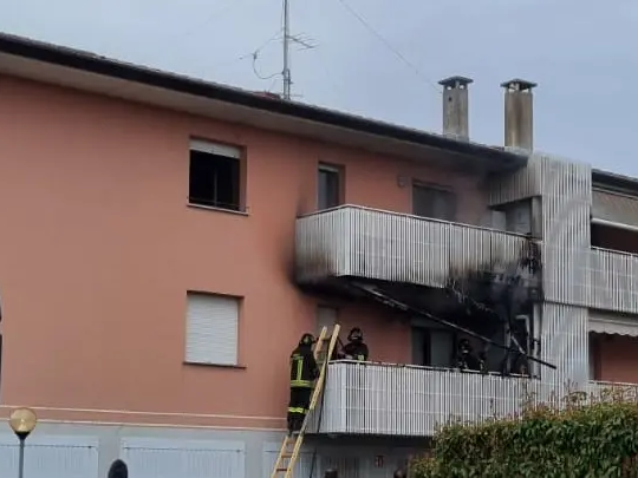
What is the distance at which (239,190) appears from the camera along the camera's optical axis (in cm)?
2392

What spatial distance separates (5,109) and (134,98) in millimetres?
2383

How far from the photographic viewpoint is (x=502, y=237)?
2566 centimetres

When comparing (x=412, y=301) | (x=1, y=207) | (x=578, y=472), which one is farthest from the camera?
(x=412, y=301)

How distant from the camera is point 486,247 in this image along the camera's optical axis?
83.1 feet

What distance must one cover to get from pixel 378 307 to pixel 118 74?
7026mm

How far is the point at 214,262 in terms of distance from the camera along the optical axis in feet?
76.0

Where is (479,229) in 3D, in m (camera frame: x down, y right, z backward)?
(-0.17, 2.96, -25.30)

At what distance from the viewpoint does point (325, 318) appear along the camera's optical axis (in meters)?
24.8

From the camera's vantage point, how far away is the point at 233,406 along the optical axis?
2302 cm

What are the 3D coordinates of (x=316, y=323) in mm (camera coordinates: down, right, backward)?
(1529, -53, -24594)

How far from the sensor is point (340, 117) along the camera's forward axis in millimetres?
23891

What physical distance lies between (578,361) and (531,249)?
7.96 ft

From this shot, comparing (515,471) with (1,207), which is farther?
(1,207)

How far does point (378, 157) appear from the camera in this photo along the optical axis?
25922 mm

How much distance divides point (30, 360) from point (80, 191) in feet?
9.28

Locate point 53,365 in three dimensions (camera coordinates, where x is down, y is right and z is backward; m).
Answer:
(1.94, -4.06, -20.95)

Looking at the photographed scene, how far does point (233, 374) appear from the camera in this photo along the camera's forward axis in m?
23.1

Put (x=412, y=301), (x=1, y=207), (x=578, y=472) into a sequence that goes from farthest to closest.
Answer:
(x=412, y=301) → (x=1, y=207) → (x=578, y=472)

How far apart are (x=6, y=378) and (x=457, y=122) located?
12.9 metres

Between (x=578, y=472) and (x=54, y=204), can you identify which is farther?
(x=54, y=204)

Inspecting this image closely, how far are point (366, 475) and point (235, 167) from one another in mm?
6077
